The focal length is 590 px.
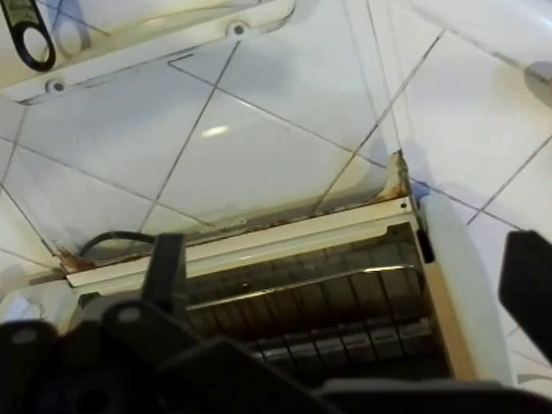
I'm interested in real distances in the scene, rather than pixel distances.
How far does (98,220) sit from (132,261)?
0.144 feet

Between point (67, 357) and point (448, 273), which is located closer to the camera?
point (67, 357)

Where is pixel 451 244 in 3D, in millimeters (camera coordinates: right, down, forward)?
(116, 25, 407)

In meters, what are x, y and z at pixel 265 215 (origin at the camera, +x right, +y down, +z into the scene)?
(-0.009, 0.006, 0.466)

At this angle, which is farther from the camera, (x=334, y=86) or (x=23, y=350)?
(x=334, y=86)

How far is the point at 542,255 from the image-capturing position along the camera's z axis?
5.75 inches

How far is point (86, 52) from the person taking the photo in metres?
0.369

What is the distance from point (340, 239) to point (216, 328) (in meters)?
0.152

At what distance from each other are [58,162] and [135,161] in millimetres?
60

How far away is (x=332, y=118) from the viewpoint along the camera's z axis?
41.3 cm

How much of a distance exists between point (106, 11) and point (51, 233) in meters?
0.203

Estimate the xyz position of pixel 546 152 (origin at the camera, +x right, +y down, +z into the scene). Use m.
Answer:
(0.191, -0.039, 0.434)

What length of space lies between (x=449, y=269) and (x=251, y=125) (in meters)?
0.163

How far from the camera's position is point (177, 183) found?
1.470 ft

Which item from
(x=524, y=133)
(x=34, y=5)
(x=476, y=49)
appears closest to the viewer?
(x=34, y=5)

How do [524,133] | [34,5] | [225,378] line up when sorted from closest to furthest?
1. [225,378]
2. [34,5]
3. [524,133]

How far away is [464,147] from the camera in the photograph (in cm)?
42.9

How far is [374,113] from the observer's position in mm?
411

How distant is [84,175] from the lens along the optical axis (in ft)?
1.458

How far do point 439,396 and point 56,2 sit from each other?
0.349 metres

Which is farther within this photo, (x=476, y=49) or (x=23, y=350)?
(x=476, y=49)

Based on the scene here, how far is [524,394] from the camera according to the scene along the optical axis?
0.327ft

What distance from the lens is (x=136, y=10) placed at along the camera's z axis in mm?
365
